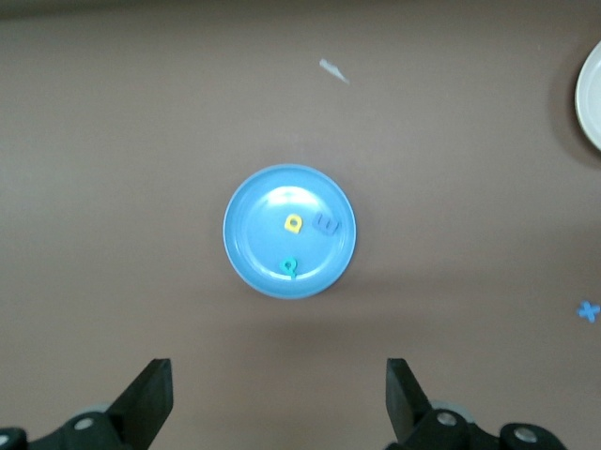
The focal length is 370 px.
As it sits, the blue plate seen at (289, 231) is 2 cm tall.
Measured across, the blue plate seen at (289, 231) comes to 19 cm.
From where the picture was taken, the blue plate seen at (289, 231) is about 55 cm away.
